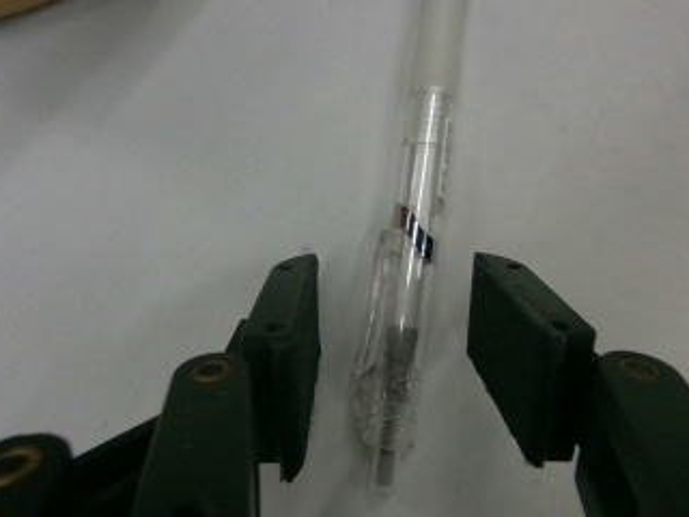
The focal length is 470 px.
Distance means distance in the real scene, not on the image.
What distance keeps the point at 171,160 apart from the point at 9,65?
0.161 feet

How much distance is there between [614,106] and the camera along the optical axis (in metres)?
0.130

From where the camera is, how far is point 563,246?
123 mm

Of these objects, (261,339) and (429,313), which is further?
(429,313)

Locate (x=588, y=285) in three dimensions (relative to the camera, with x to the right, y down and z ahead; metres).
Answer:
(0.065, 0.007, 0.121)

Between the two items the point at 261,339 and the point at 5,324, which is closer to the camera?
the point at 261,339

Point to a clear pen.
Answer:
[408, 291]

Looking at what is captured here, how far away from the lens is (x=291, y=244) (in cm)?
11.9

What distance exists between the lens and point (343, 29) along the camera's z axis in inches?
5.09

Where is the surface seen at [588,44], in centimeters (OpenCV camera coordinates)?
(7.1, -6.2, 13.3)

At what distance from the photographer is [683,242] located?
0.409 feet

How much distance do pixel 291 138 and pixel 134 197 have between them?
0.042m

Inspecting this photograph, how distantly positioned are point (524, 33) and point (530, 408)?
0.109 metres

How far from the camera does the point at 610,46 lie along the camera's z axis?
13.3cm

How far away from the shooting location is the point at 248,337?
0.069 meters

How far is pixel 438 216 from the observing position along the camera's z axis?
0.119m

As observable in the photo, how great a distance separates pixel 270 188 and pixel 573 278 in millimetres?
83
